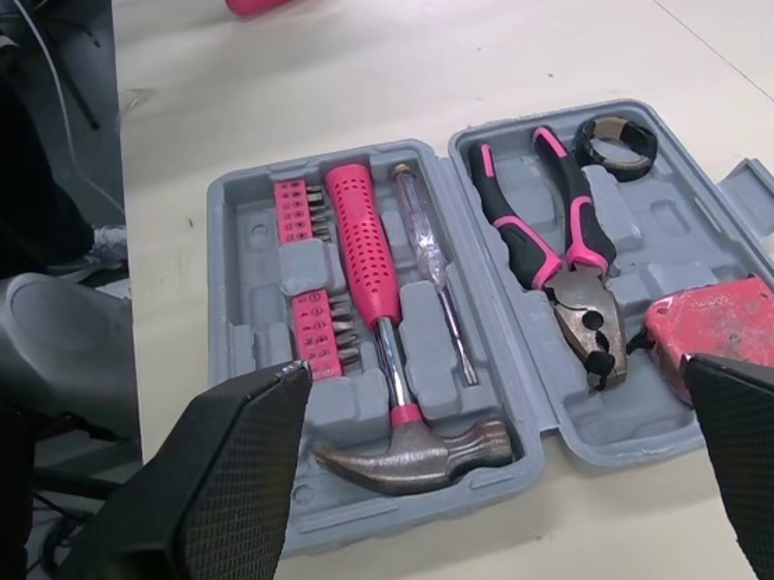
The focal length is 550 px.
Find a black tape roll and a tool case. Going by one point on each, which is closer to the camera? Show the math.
Black tape roll: at (618, 130), depth ≈ 31.1 cm
Tool case: at (686, 232), depth ≈ 26.8 cm
Compare the depths: 26.8 < 31.1
Answer: tool case
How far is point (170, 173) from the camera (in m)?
0.327
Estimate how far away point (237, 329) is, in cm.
24.1
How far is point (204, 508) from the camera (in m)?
0.061
